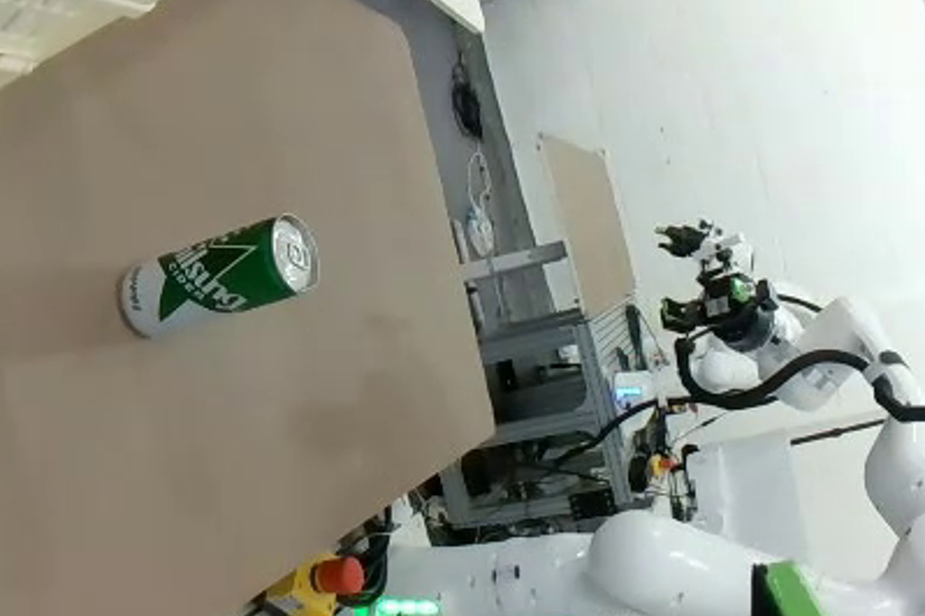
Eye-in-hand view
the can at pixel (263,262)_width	5 cm
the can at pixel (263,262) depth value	49 cm
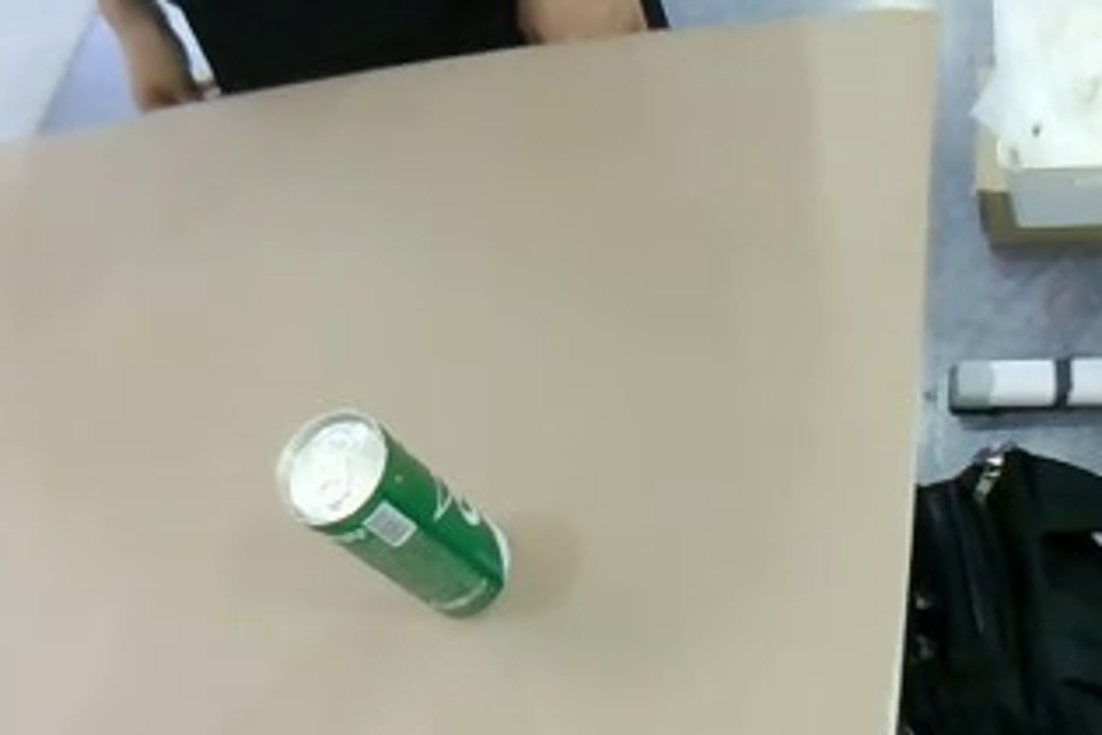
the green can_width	5 cm
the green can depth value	52 cm
